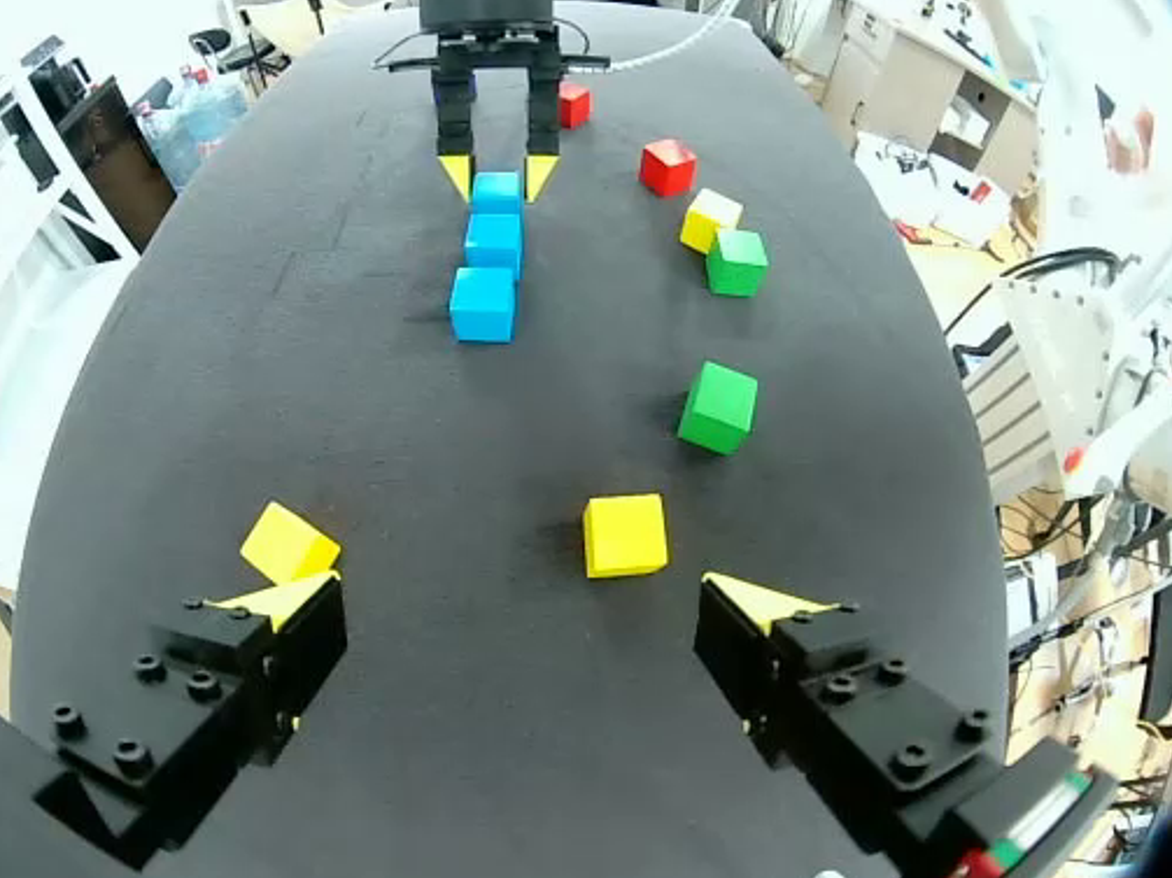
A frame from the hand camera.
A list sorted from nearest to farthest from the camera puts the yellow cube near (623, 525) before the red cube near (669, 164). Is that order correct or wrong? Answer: correct
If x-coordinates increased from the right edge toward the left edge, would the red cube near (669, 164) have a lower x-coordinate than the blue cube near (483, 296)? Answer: yes
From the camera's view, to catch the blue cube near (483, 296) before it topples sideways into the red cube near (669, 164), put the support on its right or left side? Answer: right
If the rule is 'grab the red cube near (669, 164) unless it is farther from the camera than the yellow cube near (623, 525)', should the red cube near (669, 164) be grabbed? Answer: no
